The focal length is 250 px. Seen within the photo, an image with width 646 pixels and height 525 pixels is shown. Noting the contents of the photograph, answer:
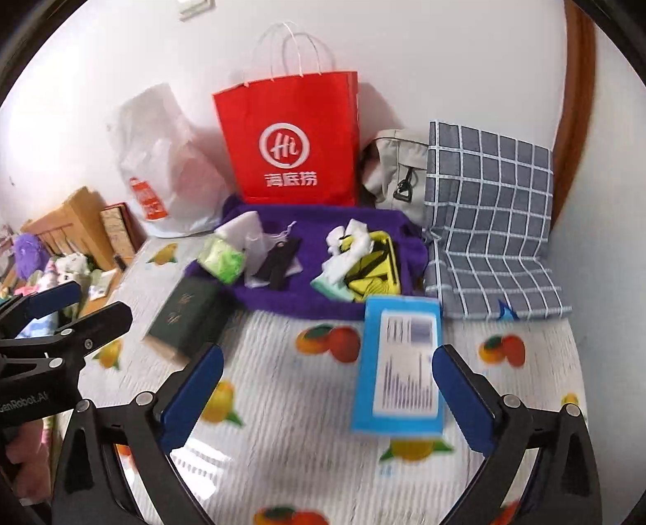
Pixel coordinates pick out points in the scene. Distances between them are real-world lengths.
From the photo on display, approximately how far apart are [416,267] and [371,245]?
3.19 inches

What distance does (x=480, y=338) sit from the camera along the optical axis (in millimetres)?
290

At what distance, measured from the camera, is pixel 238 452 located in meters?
0.220

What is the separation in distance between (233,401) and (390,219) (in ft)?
1.241

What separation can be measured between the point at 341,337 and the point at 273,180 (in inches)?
11.87

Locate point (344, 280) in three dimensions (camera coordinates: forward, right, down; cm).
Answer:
(34.2, 2.8, 2.4)

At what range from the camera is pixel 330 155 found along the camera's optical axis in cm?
39.4

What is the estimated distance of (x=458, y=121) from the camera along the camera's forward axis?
1.337 ft

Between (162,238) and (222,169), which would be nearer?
(162,238)

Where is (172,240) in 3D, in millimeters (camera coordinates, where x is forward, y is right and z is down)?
(499, -338, -52)

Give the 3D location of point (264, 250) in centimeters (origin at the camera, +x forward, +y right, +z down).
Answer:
(42.3, -9.9, -2.1)

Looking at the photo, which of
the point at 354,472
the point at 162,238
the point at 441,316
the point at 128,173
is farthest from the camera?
the point at 162,238

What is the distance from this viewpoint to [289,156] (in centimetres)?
40.6

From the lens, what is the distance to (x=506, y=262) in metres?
0.363

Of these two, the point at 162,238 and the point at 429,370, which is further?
the point at 162,238

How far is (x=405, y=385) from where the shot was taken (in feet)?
0.703

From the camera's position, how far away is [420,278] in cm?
35.8

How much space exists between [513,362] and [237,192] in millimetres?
585

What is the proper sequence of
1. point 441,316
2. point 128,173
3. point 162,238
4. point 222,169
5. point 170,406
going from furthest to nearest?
point 222,169 → point 162,238 → point 128,173 → point 441,316 → point 170,406

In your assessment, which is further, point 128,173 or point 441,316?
point 128,173

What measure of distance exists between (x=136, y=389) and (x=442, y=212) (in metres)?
0.542

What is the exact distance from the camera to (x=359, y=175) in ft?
1.495

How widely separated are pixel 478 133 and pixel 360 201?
256 millimetres
